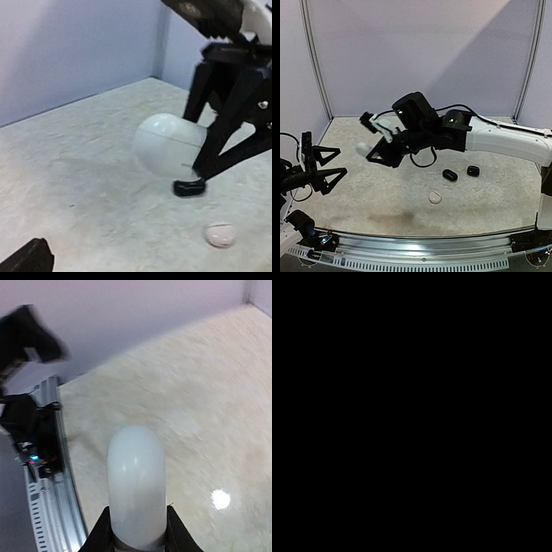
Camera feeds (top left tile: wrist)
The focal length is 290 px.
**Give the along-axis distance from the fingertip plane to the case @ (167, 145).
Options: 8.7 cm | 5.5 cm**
8.7 cm

